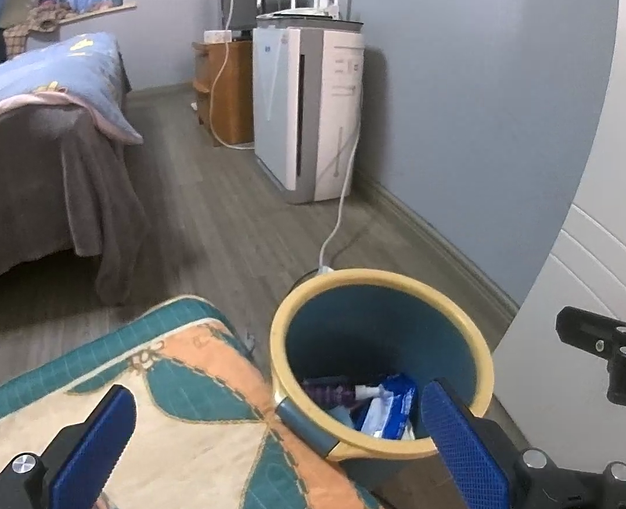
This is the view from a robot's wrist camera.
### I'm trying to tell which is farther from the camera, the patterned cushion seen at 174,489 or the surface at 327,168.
The more distant is the surface at 327,168.

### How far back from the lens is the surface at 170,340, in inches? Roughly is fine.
The camera is 15 in from the surface at 170,340.

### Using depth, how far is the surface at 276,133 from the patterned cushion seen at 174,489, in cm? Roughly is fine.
105 cm

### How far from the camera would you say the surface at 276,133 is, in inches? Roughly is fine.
44 in from the camera.

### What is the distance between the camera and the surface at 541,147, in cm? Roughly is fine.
Depth: 59 cm.

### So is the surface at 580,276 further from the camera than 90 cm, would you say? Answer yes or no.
no

